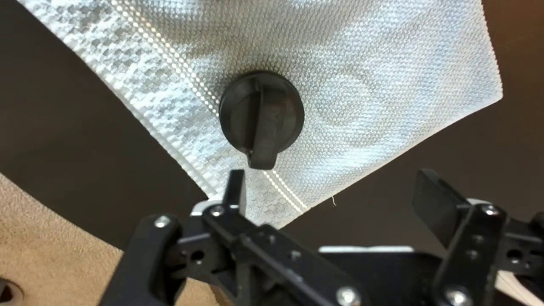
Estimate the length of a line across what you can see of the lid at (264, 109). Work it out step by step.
Real size ≈ 7.6 cm
Opposite edges: (234, 147), (288, 80)
Size in the image = sqrt((288 - 234)^2 + (147 - 80)^2) = 86 px
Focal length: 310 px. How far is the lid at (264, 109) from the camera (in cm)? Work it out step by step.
Distance from the camera = focal length * real size / size in the image = 310 * 7.6 / 86 = 27.4 cm
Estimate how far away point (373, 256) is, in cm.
9.4
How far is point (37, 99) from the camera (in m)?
0.296
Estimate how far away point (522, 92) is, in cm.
35.7
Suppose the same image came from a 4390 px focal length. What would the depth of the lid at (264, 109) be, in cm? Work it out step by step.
Distance from the camera = focal length * real size / size in the image = 4390 * 7.6 / 86 = 388.0 cm
